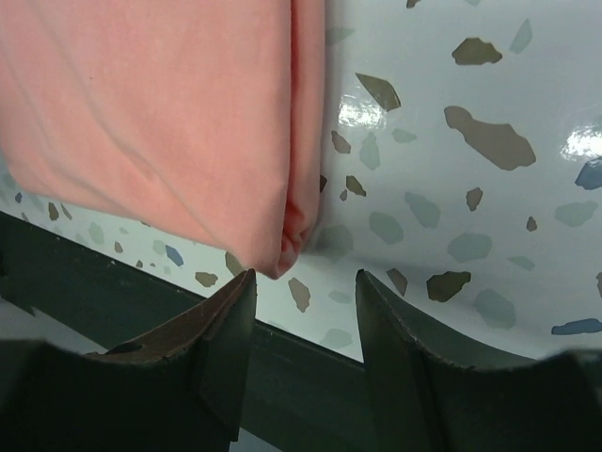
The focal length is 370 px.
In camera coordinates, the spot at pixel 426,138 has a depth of 12.6 cm.
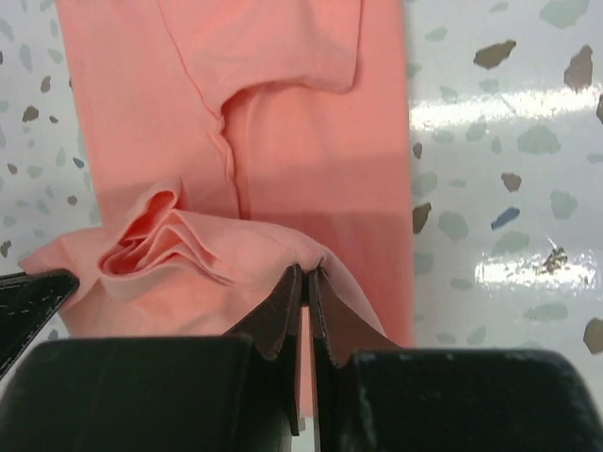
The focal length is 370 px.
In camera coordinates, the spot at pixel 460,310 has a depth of 21.7 cm.
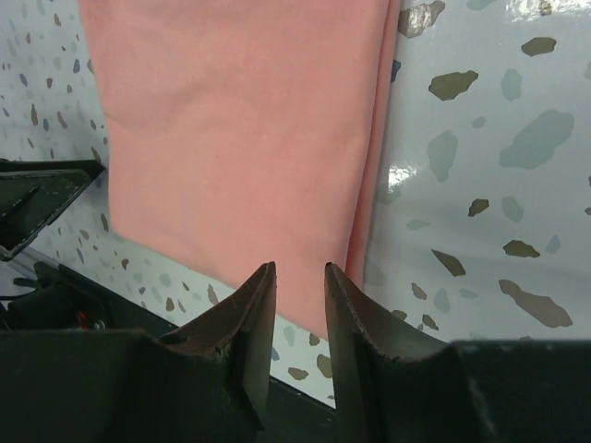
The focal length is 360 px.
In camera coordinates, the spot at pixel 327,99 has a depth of 17.3 cm.
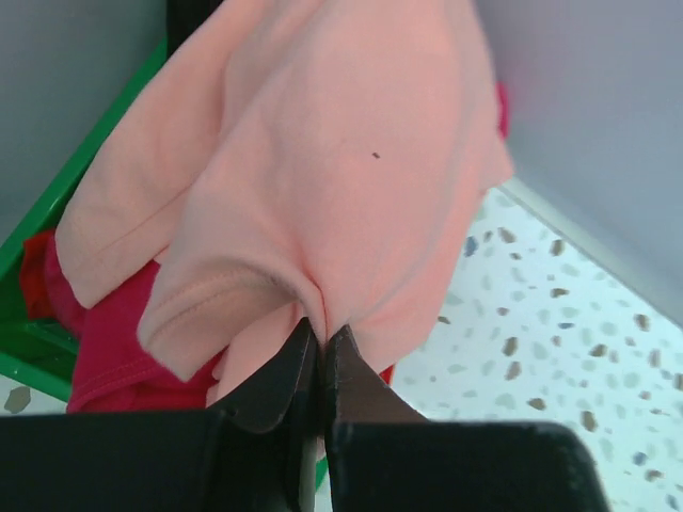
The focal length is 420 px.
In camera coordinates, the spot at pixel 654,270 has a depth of 44.3 cm.
